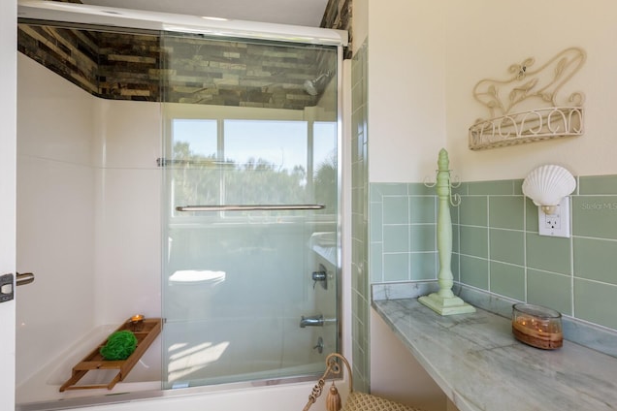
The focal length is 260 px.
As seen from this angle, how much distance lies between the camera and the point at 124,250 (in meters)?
2.02

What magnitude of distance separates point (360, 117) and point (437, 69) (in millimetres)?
357

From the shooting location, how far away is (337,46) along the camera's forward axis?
52.2 inches

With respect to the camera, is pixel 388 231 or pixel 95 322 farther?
pixel 95 322

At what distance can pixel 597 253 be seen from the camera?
0.62 meters

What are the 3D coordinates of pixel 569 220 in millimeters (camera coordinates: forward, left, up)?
(671, -664, -38)

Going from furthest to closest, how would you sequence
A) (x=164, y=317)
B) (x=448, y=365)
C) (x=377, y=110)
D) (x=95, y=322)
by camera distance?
(x=95, y=322) > (x=164, y=317) > (x=377, y=110) > (x=448, y=365)

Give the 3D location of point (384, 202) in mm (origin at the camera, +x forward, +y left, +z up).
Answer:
(1071, -309, 14)

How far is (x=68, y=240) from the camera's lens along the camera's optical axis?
1.72 m

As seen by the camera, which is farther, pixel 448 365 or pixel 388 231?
pixel 388 231

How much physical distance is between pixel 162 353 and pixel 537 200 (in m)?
1.62

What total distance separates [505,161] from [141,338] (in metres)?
2.27

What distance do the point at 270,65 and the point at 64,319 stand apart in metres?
1.99

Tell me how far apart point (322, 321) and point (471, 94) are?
126 centimetres

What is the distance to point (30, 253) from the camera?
1427 mm

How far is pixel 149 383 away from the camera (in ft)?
4.19

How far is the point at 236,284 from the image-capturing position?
56.5 inches

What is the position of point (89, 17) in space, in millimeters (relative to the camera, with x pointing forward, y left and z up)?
(1175, 970, 832)

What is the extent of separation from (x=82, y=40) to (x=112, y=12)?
3.15 feet

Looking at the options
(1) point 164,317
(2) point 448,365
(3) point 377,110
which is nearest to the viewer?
(2) point 448,365

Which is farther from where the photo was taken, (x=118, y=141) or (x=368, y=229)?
(x=118, y=141)

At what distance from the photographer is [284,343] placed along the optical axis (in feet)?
4.67

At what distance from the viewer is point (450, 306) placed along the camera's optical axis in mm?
896
